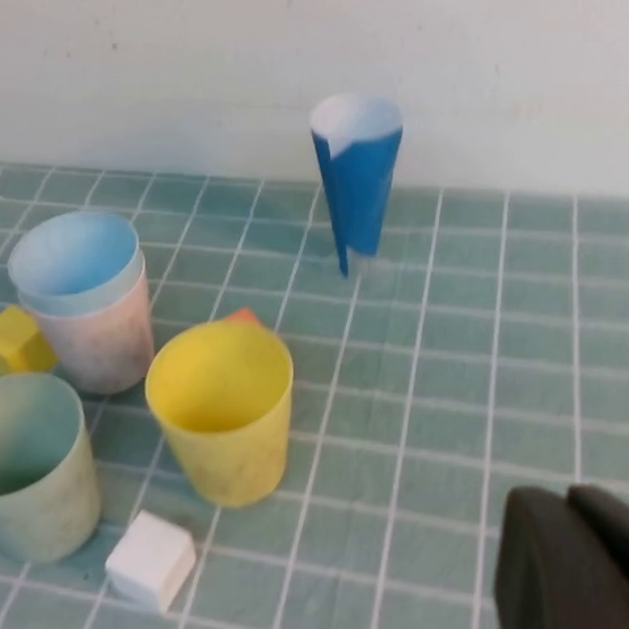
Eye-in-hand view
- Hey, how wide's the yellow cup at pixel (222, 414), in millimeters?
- About 74 millimeters.
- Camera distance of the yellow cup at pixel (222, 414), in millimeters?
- It's about 489 millimeters away.
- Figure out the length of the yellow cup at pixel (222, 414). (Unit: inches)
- I'd put the yellow cup at pixel (222, 414) at 4.3 inches.
